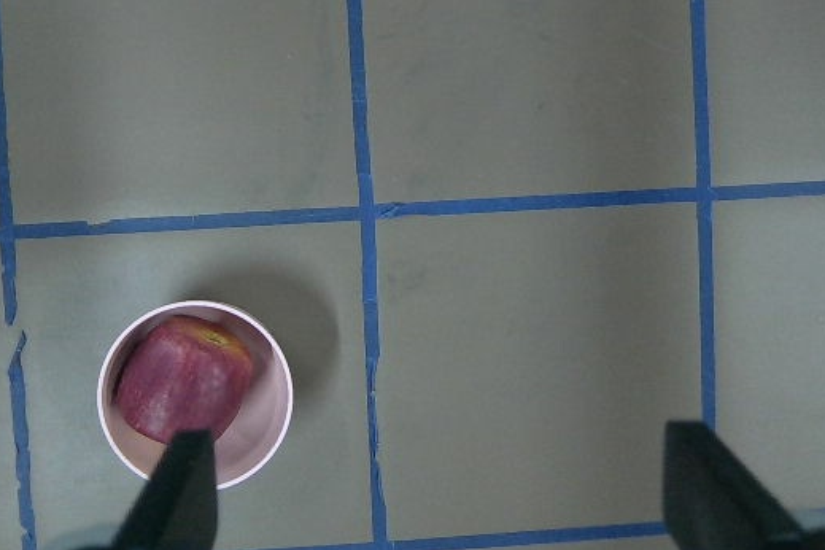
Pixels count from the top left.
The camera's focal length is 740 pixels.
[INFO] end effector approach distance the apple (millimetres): 292
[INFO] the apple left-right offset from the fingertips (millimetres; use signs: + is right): -138
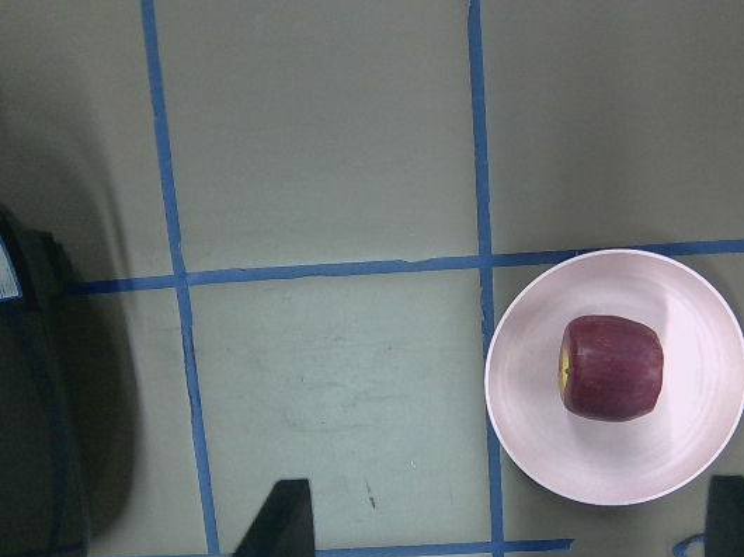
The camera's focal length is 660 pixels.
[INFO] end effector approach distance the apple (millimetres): 279
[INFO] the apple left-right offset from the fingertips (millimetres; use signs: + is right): +83
